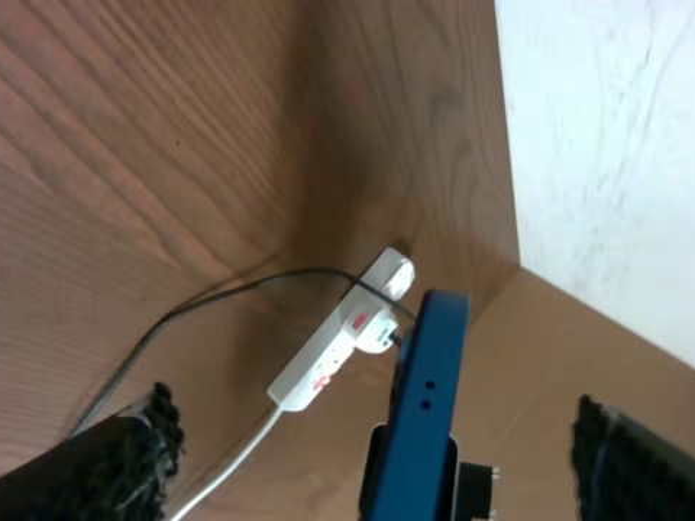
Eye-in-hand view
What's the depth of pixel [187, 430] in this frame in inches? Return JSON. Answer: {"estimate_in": 17.4}
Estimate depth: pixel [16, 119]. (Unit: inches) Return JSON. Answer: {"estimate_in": 8.8}
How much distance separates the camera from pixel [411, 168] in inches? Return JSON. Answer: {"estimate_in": 18.4}
